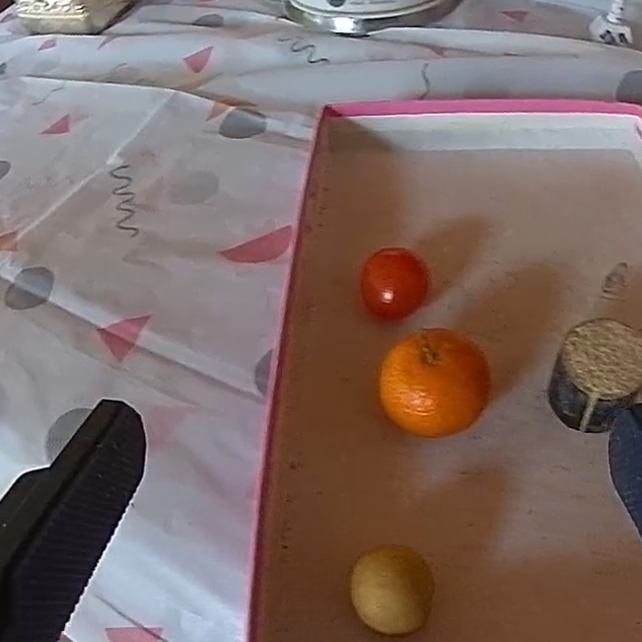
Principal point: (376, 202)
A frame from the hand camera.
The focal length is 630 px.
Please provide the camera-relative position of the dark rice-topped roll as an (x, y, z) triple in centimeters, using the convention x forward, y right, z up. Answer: 20.9, 8.0, -5.0
